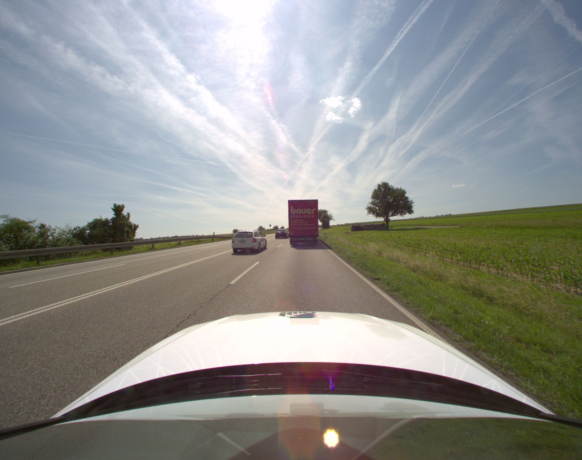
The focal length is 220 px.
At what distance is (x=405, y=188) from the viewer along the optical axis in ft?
162

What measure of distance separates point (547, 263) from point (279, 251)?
1245cm

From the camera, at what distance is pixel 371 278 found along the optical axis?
6.64 meters

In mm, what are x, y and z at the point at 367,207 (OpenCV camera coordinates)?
(18980, -5512, 54600)

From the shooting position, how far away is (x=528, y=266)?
9.42 m

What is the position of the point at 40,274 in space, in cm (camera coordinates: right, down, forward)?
(-965, 170, 882)

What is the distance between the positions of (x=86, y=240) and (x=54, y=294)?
1430cm

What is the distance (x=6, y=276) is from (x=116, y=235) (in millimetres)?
9816

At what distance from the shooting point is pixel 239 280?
6700 mm

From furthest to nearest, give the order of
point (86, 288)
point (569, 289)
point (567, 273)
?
point (567, 273) > point (569, 289) > point (86, 288)

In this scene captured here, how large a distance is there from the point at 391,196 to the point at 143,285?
5161 centimetres

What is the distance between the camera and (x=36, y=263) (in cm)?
1075

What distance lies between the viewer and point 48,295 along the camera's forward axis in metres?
5.68

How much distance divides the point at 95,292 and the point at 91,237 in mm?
14775

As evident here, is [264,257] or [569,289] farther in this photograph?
[264,257]

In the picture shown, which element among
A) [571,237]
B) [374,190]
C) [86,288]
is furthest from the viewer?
[374,190]

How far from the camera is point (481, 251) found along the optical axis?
1428cm

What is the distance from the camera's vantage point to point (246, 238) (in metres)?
13.1

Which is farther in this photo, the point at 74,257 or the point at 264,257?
the point at 74,257

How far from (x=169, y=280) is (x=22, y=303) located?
2908mm

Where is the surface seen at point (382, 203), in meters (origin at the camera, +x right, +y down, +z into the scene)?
(22.43, -6.43, 54.10)

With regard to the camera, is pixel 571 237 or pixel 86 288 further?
pixel 571 237

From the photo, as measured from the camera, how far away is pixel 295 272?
299 inches
